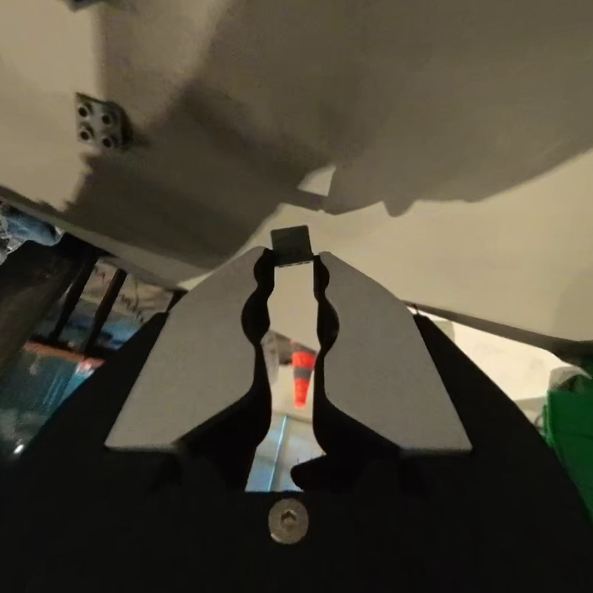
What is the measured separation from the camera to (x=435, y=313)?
226 millimetres

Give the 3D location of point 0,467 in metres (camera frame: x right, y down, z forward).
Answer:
(-0.181, 0.103, 0.216)

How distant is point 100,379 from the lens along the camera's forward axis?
75 mm

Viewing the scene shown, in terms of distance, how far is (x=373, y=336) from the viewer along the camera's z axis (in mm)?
88

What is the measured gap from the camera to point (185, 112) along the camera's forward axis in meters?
0.11

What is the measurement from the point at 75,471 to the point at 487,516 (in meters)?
0.07

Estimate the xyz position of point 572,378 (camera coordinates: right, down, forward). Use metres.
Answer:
(0.176, 0.051, 0.227)

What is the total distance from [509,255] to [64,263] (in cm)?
56.4

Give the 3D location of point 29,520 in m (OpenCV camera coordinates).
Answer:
(-0.040, 0.033, 0.054)

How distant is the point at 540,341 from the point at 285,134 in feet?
0.69

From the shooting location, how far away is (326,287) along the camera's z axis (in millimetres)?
104

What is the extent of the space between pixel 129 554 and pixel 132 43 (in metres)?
0.12

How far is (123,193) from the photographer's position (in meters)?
0.17

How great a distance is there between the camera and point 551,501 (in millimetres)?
58

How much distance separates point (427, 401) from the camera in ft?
0.24

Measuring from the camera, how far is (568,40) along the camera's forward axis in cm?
6.8
